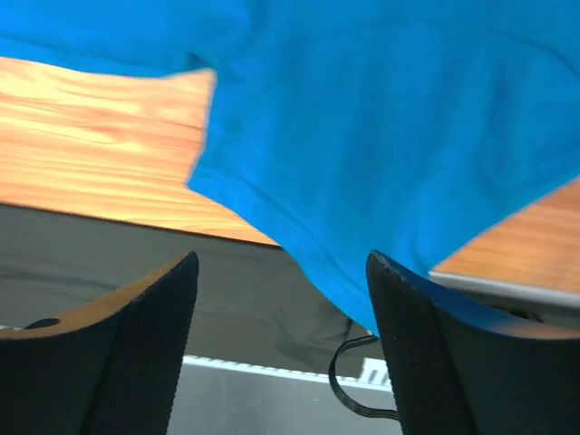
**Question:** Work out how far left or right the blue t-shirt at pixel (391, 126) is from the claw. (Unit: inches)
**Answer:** right by 2.1 in

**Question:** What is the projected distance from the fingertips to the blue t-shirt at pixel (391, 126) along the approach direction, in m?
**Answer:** roughly 0.067 m

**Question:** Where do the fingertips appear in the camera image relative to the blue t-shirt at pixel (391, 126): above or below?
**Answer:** below

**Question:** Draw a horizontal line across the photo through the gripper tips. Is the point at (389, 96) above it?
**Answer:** yes

